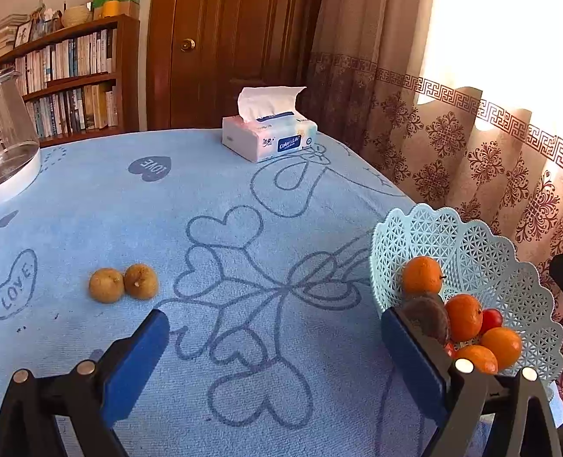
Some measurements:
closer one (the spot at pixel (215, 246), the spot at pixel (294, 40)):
spot at pixel (215, 246)
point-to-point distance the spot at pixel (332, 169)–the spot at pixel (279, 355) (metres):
0.292
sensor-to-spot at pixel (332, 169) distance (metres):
0.385
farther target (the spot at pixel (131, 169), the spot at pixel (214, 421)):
spot at pixel (131, 169)
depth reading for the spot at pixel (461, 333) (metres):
0.162
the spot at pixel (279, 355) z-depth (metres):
0.161
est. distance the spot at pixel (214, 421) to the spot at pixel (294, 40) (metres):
1.440
